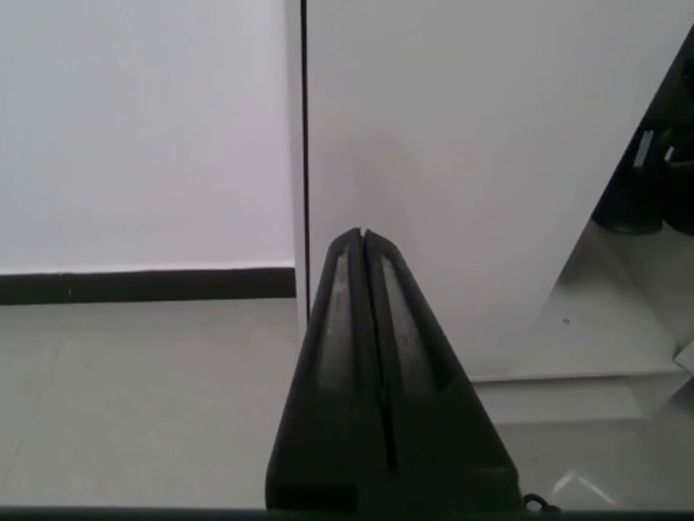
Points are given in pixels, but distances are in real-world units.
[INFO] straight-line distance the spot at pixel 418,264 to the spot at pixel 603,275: 39.2 centimeters
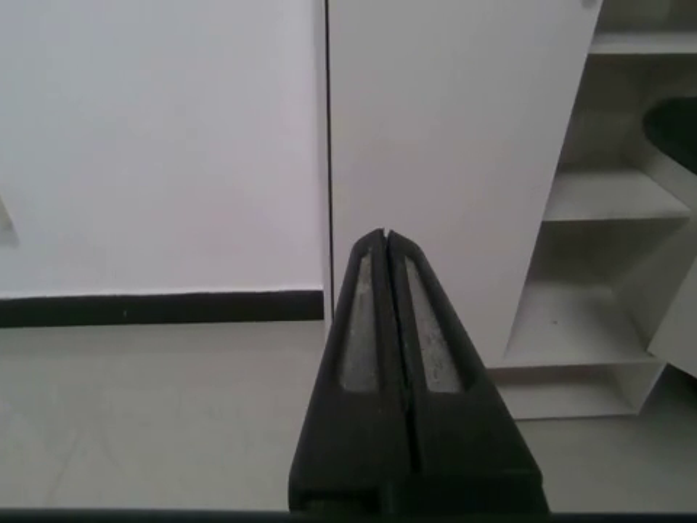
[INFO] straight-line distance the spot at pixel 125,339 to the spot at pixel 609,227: 83.8 centimeters
